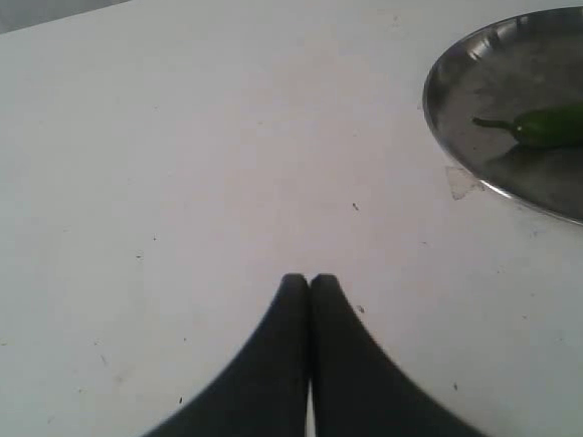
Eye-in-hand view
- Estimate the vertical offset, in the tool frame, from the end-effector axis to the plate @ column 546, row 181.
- 3.4 cm down
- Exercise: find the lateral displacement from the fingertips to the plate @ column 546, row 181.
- 14.3 cm right
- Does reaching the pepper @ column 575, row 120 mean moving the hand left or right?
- right
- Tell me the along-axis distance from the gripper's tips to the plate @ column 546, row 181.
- 17.8 cm
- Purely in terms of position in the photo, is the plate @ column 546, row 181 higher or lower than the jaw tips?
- higher
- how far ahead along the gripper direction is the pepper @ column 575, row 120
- 19.9 cm
